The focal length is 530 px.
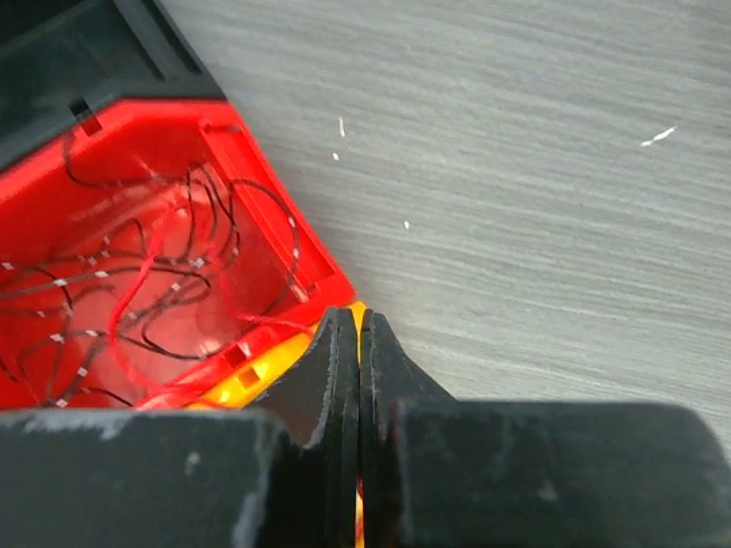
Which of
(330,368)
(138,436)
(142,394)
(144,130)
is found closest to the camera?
(138,436)

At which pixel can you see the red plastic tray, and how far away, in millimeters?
(153, 119), 226 millimeters

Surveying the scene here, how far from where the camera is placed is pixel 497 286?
0.960ft

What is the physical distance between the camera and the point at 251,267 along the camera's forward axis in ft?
0.934

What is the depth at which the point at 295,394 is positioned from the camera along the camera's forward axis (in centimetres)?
8.7

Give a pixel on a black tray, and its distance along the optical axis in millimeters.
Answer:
[16, 66], 296 millimeters

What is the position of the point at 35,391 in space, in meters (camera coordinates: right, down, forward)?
(-0.167, 0.060, 0.270)

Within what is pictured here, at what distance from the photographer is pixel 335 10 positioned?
1.009ft

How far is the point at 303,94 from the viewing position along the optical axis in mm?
301

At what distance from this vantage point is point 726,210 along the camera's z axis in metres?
0.302

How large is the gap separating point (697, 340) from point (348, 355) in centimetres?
26.6

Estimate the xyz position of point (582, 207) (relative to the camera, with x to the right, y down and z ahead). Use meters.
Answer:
(0.123, -0.038, 0.299)

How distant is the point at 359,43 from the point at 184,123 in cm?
12.1

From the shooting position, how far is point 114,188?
25.0 centimetres

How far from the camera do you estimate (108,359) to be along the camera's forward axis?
27.7 centimetres

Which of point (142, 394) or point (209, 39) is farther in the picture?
point (209, 39)

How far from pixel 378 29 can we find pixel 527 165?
0.388 feet

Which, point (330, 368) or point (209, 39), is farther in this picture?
point (209, 39)

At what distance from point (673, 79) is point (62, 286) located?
364 mm
